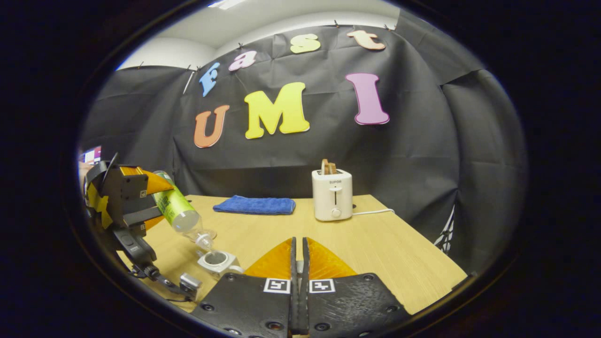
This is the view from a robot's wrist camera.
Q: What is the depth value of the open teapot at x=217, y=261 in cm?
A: 21.5
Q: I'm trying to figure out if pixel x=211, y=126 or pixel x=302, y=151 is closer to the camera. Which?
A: pixel x=302, y=151
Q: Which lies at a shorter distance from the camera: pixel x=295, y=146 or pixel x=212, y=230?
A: pixel x=212, y=230
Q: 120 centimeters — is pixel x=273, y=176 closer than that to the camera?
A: yes
